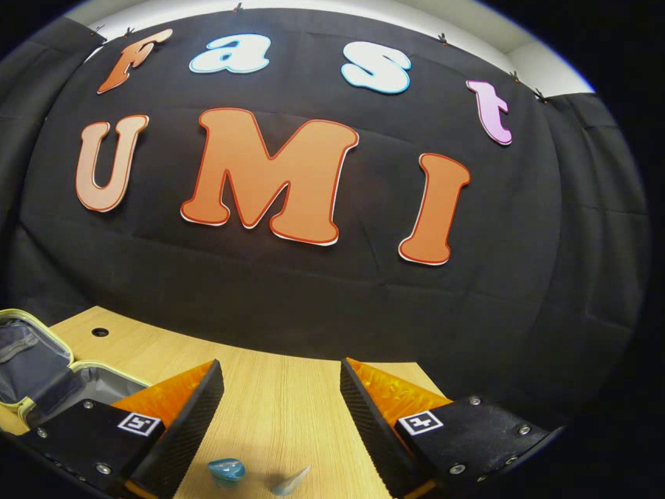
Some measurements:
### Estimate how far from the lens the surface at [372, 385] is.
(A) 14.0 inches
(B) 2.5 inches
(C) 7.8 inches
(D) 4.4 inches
(D) 4.4 inches

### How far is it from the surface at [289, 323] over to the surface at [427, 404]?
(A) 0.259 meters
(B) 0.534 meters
(B) 0.534 meters

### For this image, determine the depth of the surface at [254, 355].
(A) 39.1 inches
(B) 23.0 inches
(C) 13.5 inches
(B) 23.0 inches

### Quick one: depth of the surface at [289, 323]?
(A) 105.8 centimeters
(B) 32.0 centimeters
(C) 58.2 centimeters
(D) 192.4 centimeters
(C) 58.2 centimeters

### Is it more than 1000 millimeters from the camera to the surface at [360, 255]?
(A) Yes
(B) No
(B) No

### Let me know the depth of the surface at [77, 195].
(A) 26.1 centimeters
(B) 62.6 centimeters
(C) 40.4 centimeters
(C) 40.4 centimeters

